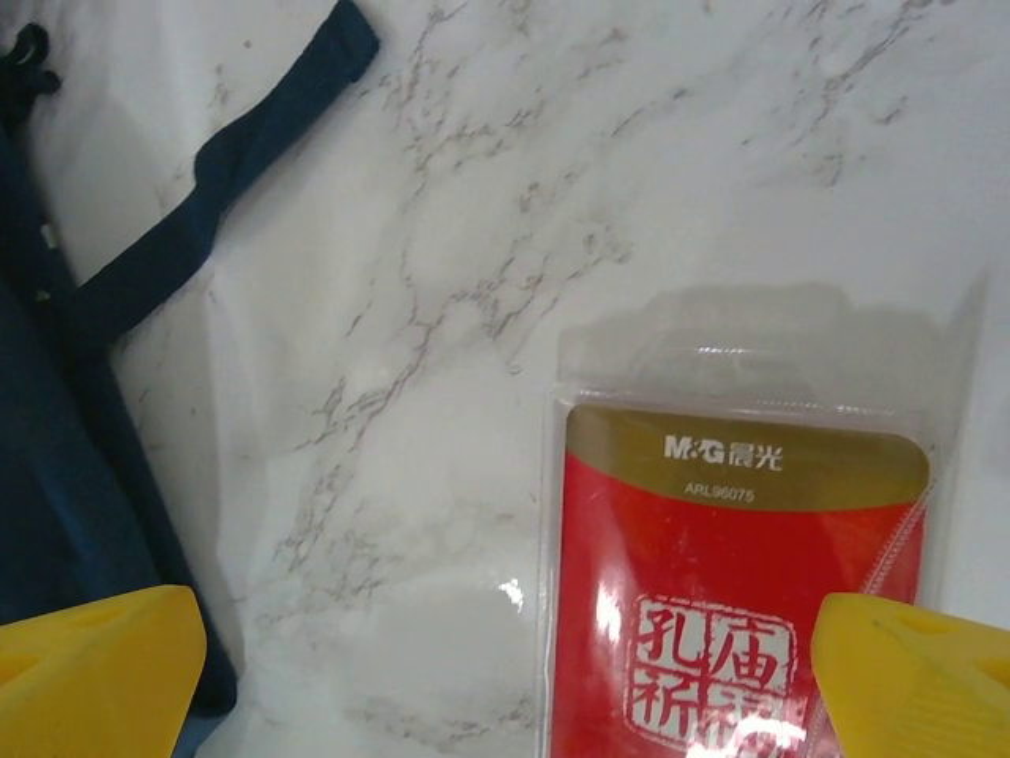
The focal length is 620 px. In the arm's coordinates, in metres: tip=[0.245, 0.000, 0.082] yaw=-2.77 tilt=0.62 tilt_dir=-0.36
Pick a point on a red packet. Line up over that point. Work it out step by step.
Red packet: pixel (710, 529)
Going straight down, the gripper lands at: (634, 528)
Gap right in the image ~ 0.018 m
Gap up in the image ~ 0.002 m
Image right, in the arm's axes = (cos(yaw), sin(yaw)) = (cos(-2.77), sin(-2.77)) = (-0.932, -0.363)
Image up, in the arm's axes = (-sin(yaw), cos(yaw)) = (0.363, -0.932)
Move = gap right * image right + gap up * image up = 0.018 * (-0.932, -0.363) + 0.002 * (0.363, -0.932) = (-0.016, -0.008) m
Goal = tip + move = (0.245, 0.000) + (-0.016, -0.008) = (0.229, -0.008) m
Distance to move = sqrt((-0.016)**2 + (-0.008)**2) = 0.018 m
Already lined up (within 0.02 m)? 0.018 < 0.02, so yes
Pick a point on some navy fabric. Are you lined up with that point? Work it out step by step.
Navy fabric: pixel (86, 528)
Going straight down, the gripper lands at: (634, 528)
Gap right in the image ~ -0.176 m
Gap up in the image ~ -0.015 m
Image right, in the arm's axes = (cos(yaw), sin(yaw)) = (cos(-2.77), sin(-2.77)) = (-0.932, -0.363)
Image up, in the arm's axes = (-sin(yaw), cos(yaw)) = (0.363, -0.932)
Move = gap right * image right + gap up * image up = -0.176 * (-0.932, -0.363) + (-0.015) * (0.363, -0.932) = (0.159, 0.078) m
Goal = tip + move = (0.245, 0.000) + (0.159, 0.078) = (0.404, 0.078) m
Distance to move = sqrt(0.159**2 + 0.078**2) = 0.177 m
Lined up (within 0.02 m)? 0.177 >= 0.02, so no
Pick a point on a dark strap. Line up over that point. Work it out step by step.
Dark strap: pixel (169, 253)
Going straight down, the gripper lands at: (634, 528)
Gap right in the image ~ -0.174 m
Gap up in the image ~ 0.080 m
Image right, in the arm's axes = (cos(yaw), sin(yaw)) = (cos(-2.77), sin(-2.77)) = (-0.932, -0.363)
Image up, in the arm's axes = (-sin(yaw), cos(yaw)) = (0.363, -0.932)
Move = gap right * image right + gap up * image up = -0.174 * (-0.932, -0.363) + 0.080 * (0.363, -0.932) = (0.191, -0.011) m
Goal = tip + move = (0.245, 0.000) + (0.191, -0.011) = (0.436, -0.011) m
Distance to move = sqrt(0.191**2 + (-0.011)**2) = 0.191 m
Already lined up (within 0.02 m)? 0.191 >= 0.02, so no
